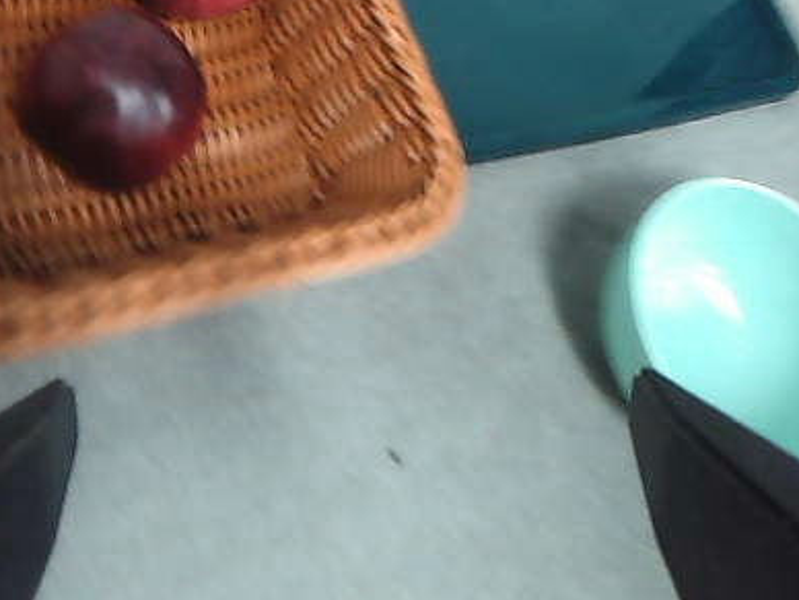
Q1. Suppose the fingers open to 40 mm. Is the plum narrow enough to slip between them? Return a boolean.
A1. False

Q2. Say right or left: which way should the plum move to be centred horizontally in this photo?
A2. Right.

